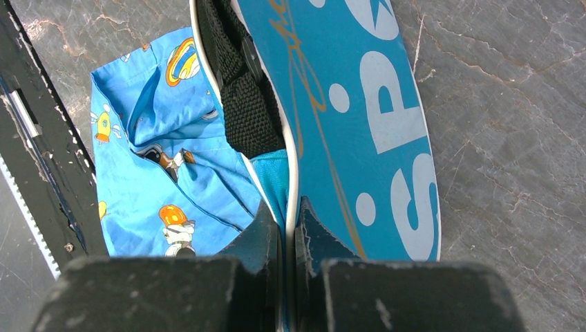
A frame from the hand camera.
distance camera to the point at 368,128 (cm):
20
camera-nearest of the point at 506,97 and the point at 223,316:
point at 223,316
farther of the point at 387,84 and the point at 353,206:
point at 387,84
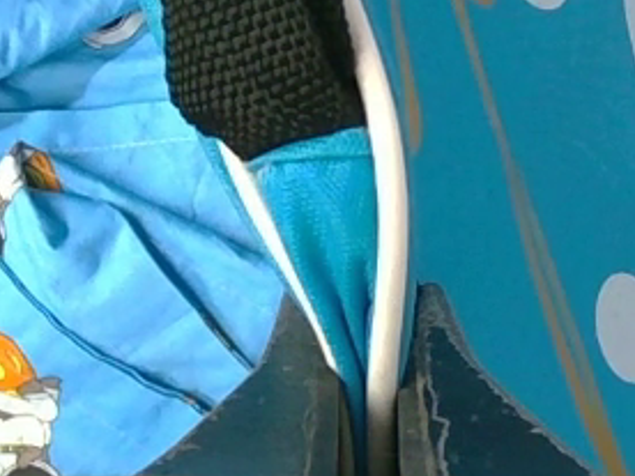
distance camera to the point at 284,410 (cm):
9
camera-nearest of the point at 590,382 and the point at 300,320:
point at 300,320
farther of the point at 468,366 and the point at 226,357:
point at 226,357
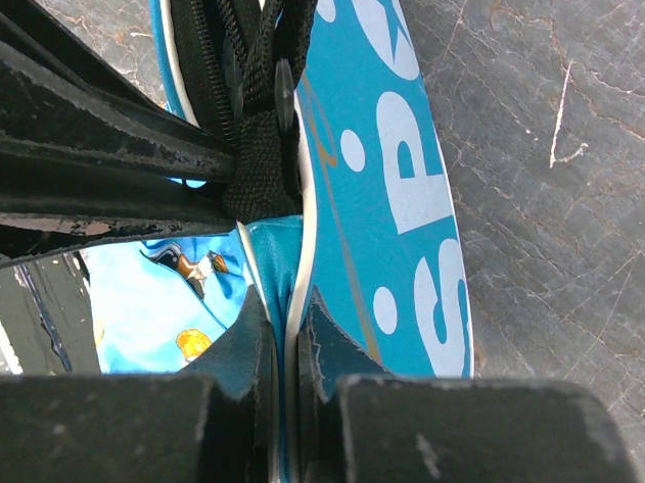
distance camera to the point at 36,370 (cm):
41
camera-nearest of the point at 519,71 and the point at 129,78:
point at 519,71
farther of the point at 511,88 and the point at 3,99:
point at 511,88
